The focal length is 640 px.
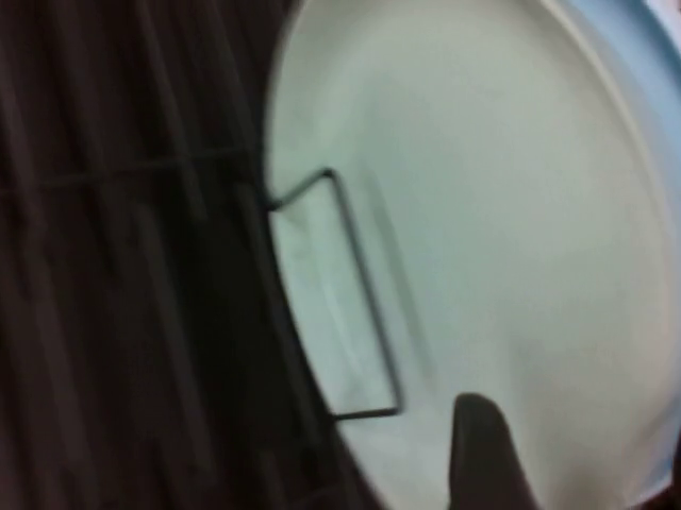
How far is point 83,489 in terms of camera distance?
26.3 centimetres

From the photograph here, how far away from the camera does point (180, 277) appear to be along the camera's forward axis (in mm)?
291

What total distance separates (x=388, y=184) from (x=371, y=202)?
15 millimetres

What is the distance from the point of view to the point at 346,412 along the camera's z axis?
26.3 centimetres

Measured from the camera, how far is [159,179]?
297 millimetres

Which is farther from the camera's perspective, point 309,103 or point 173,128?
point 173,128

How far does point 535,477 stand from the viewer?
0.185 metres

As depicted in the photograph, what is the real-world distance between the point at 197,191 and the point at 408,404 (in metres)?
0.139

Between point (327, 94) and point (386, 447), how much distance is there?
136mm

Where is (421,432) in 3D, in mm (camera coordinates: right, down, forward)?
(33, 64, 239)

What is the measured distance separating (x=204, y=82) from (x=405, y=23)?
152 millimetres

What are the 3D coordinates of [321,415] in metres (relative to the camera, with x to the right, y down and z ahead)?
(-0.005, 0.072, 0.301)

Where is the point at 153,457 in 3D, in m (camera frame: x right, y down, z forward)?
(-0.075, 0.083, 0.274)

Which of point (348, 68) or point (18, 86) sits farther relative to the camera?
point (18, 86)

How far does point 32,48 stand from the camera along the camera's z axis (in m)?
0.289

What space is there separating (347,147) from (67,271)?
13.2 cm

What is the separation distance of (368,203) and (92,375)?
0.137 m

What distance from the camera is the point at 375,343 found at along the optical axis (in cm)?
25.6

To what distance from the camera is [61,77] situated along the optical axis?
290 mm

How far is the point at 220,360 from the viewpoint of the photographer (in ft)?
0.952

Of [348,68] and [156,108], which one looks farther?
[156,108]
